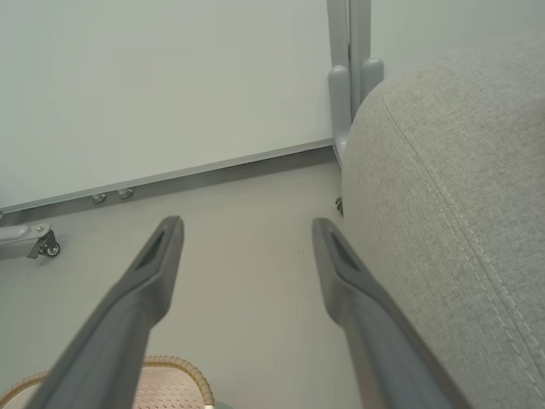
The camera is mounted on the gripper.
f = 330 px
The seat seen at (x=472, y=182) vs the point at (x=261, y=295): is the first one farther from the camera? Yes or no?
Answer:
No.
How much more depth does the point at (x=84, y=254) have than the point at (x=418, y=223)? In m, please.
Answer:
0.50
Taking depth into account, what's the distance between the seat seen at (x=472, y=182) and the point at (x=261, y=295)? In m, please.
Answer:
0.42
